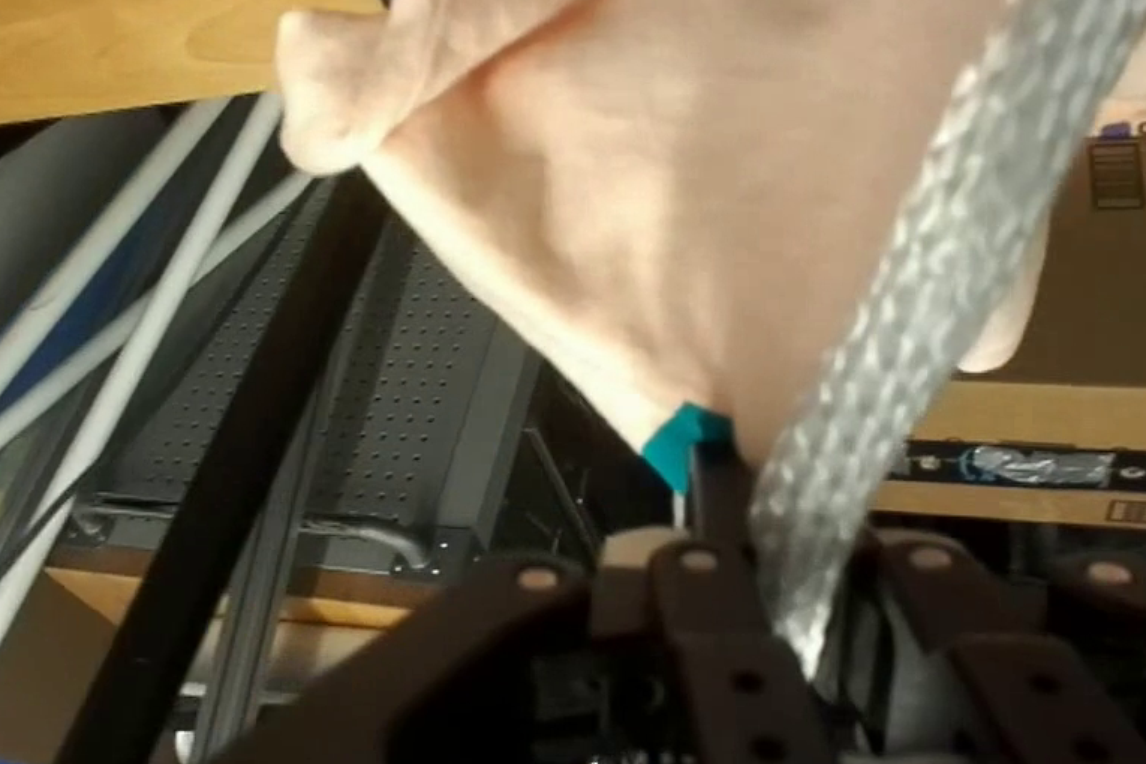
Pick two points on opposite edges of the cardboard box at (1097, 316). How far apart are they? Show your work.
Actual size ≈ 32.4 cm
Edge pixels: (1083, 523), (1109, 142)
Size in pixels = √((1109 − 1083)² + (523 − 142)²) = 382 px
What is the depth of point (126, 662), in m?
0.32
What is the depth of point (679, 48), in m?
0.17
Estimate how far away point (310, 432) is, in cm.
112.7
